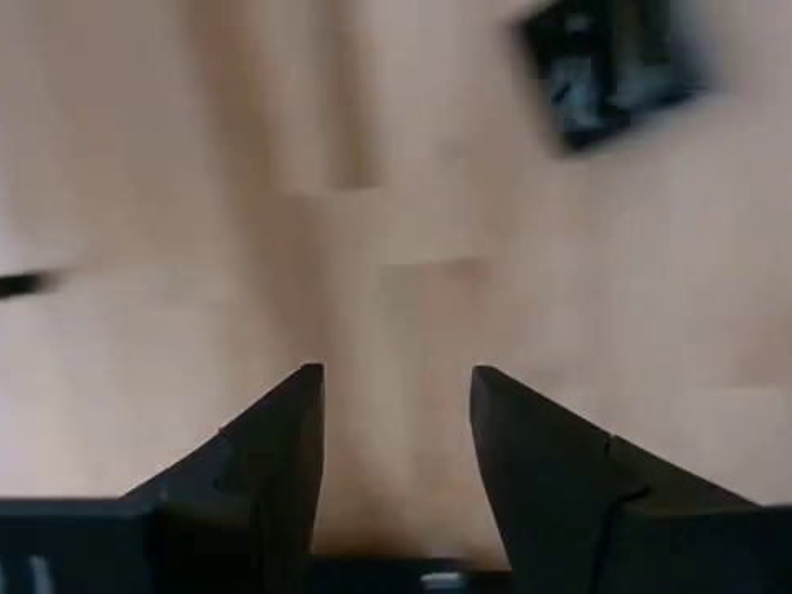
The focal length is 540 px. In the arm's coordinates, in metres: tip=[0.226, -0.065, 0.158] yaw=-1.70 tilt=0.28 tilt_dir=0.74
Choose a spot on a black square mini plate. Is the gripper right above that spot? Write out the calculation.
Black square mini plate: pixel (604, 47)
Going straight down, the gripper lands at: (448, 286)
Error right in the image ≈ 0.061 m
Error up in the image ≈ 0.102 m
Image right, in the arm's axes = (cos(yaw), sin(yaw)) = (cos(-1.70), sin(-1.70)) = (-0.129, -0.992)
Image up, in the arm's axes = (-sin(yaw), cos(yaw)) = (0.992, -0.129)
Move = error right × image right + error up × image up = 0.061 × (-0.129, -0.992) + 0.102 × (0.992, -0.129) = (0.093, -0.074) m
Goal = tip + move = (0.226, -0.065) + (0.093, -0.074) = (0.319, -0.139) m
Distance to move = √(0.093² + (-0.074)²) = 0.119 m
Lined up (within 0.02 m)? 0.119 ≥ 0.02, so no
